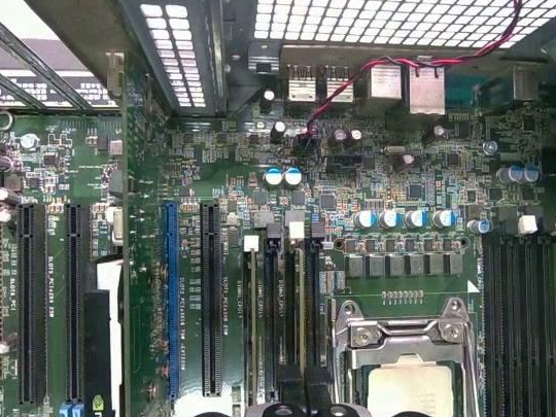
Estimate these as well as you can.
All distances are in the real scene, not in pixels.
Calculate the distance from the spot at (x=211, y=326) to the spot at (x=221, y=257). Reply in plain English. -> About 3.3 centimeters, straight-line.
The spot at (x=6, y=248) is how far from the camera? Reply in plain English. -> That's 18.6 centimeters.
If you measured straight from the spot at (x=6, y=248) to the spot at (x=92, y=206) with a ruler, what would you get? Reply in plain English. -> Around 4.3 centimeters.
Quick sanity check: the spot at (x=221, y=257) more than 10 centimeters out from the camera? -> yep
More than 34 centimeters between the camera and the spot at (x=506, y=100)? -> nope
